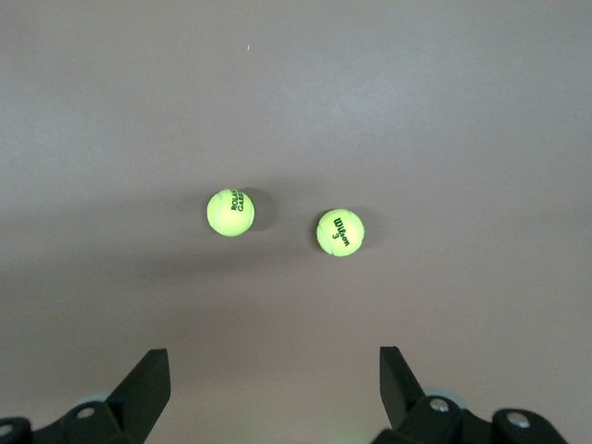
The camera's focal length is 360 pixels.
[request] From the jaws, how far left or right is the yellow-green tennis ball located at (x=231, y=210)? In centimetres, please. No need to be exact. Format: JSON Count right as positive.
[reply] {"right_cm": -8}
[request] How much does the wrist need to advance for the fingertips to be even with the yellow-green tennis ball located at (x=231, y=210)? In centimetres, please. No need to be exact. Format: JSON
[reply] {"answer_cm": 33}
